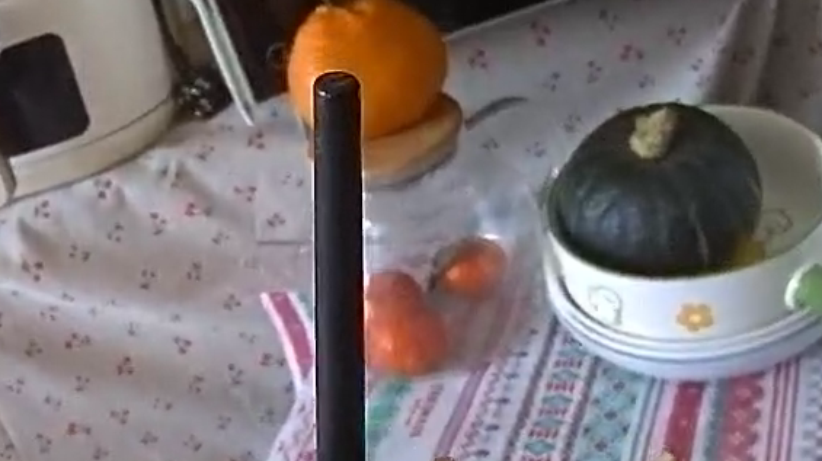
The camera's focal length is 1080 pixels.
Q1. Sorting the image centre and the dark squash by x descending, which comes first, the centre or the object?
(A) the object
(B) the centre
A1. A

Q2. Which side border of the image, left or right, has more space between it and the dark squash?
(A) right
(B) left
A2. B

